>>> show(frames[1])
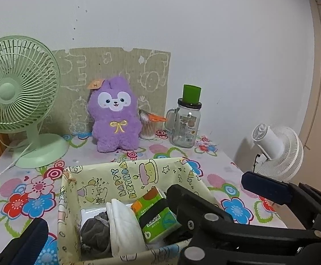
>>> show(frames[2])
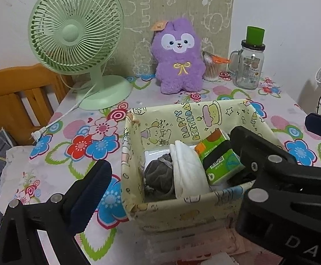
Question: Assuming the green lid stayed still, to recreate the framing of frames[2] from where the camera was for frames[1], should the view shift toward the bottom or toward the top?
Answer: Toward the bottom.

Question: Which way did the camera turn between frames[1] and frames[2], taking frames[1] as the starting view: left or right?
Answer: Left.

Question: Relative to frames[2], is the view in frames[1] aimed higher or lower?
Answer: Higher.

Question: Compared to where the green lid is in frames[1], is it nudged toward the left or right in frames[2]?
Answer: Right.

